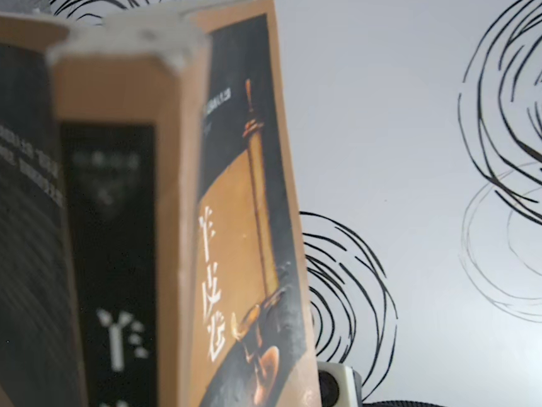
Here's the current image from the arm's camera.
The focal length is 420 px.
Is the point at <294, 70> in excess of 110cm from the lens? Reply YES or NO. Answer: NO.
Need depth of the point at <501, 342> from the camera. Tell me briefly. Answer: The point at <501, 342> lies at roughly 71cm from the camera.
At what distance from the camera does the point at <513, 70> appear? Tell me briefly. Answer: The scene depth at the point at <513, 70> is 70cm.
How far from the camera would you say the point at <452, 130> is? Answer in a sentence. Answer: In camera coordinates, the point at <452, 130> has a depth of 69cm.
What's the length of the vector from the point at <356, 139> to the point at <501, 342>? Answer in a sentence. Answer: The distance of the point at <356, 139> from the point at <501, 342> is about 34cm.
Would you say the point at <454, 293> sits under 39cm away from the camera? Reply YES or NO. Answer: NO.
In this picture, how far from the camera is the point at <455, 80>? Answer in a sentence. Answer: The point at <455, 80> has a depth from the camera of 69cm.
